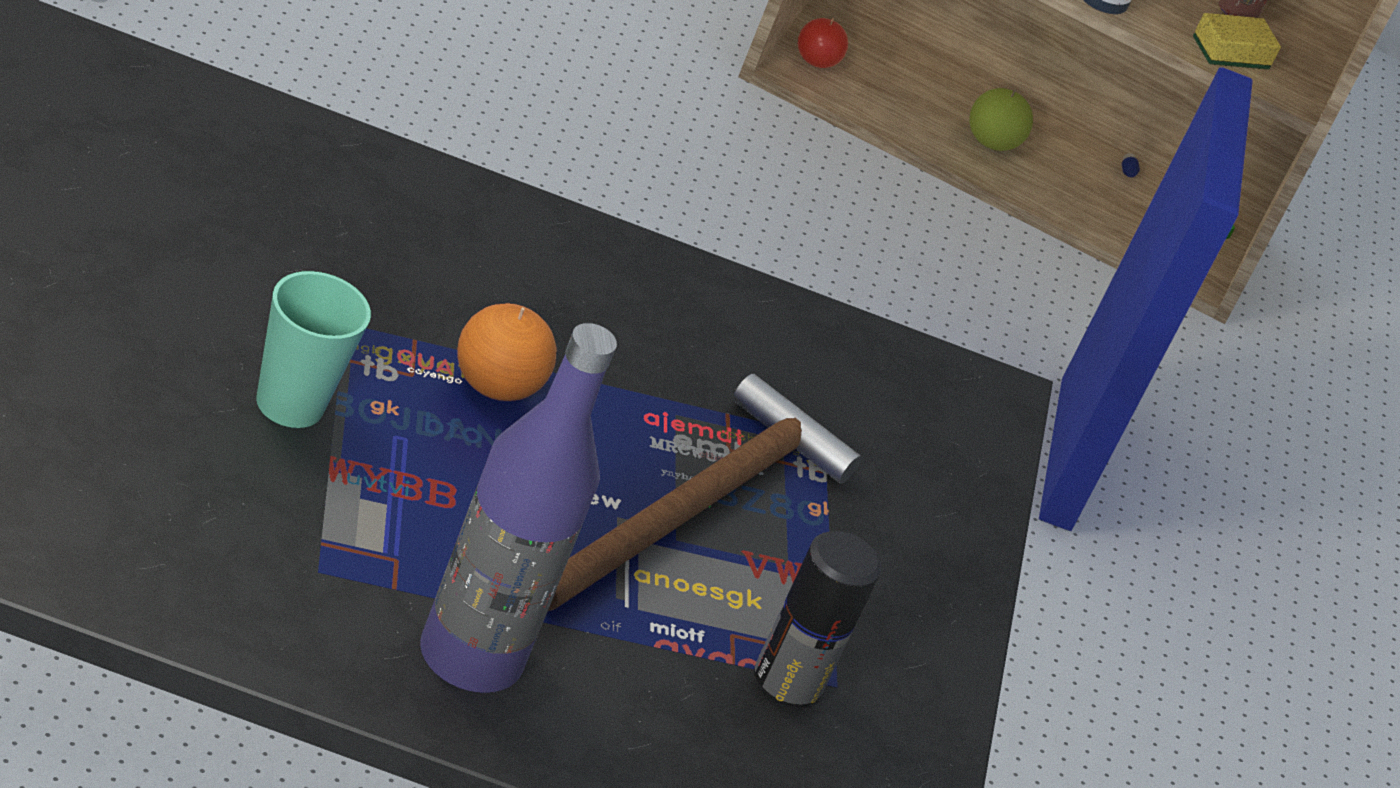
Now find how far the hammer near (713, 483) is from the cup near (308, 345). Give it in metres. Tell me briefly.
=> roughly 0.33 m
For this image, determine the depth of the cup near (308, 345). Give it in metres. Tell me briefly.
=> 2.55 m from the camera.
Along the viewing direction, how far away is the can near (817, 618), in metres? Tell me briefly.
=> About 2.50 m.
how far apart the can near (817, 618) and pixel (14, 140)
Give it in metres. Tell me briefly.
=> Looks like 0.76 m.
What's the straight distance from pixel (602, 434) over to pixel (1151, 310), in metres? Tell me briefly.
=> approx 1.24 m
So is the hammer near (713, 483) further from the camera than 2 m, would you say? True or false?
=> True.
